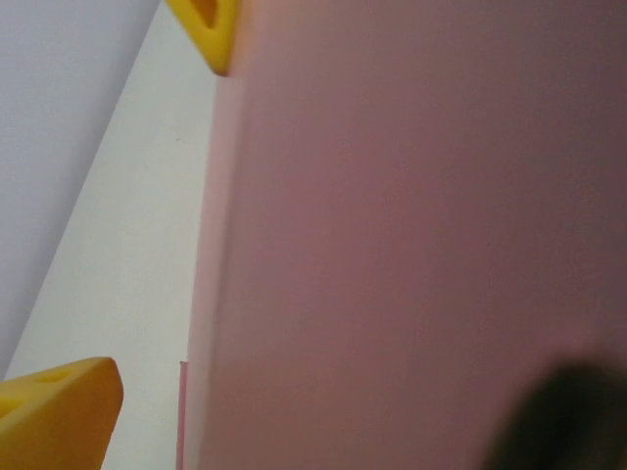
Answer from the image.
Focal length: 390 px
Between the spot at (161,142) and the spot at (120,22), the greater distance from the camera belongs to the spot at (120,22).
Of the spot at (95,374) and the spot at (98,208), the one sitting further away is the spot at (98,208).
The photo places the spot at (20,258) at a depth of fifty-one centimetres.
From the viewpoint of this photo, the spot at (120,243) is thirty-nine centimetres away.
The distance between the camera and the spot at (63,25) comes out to forty-six centimetres.
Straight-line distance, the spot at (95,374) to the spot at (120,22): fifty-five centimetres.
